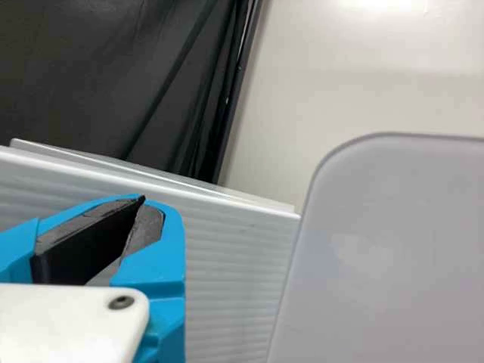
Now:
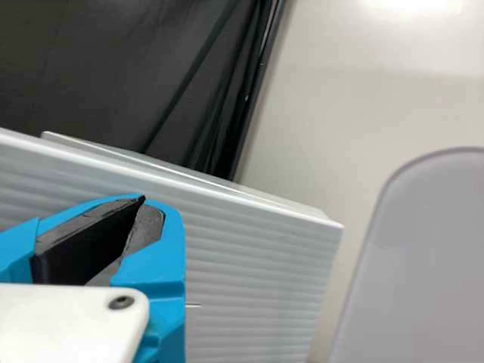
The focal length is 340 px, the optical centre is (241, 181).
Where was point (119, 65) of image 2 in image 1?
[97, 73]
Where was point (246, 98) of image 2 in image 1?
[226, 101]
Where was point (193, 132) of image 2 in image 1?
[175, 137]
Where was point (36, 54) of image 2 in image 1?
[13, 65]
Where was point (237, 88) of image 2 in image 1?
[217, 91]
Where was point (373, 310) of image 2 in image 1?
[312, 288]
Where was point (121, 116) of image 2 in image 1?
[101, 124]
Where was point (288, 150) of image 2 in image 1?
[269, 151]
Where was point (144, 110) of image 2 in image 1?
[125, 116]
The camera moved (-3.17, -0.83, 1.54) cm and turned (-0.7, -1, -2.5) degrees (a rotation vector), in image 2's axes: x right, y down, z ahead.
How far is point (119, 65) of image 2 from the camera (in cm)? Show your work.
In image 1: (97, 73)
Lens distortion: small
With the camera's turn undone = (97, 73) rotated by (0.7, 1, 2.5) degrees = (108, 63)
Parallax in x = 108 - 119 = -11 px
Pixels from centre = 108 - 241 = -133 px
Depth = (focal length * move right - pixels from centre * move ahead) / parallax = (340 * (-3.17) - (-133) * 1.54) / (-11) = (-1077.8 - (-204.82)) / (-11) = -872.98 / (-11) = 79.4 cm
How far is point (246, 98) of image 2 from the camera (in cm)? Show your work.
In image 1: (226, 101)
Lens distortion: small
With the camera's turn undone = (226, 101) rotated by (0.7, 1, 2.5) degrees = (236, 96)
Parallax in x = 236 - 246 = -10 px
Pixels from centre = 236 - 241 = -5 px
Depth = (focal length * move right - pixels from centre * move ahead) / parallax = (340 * (-3.17) - (-5) * 1.54) / (-10) = (-1077.8 - (-7.7)) / (-10) = -1070.1 / (-10) = 107.0 cm
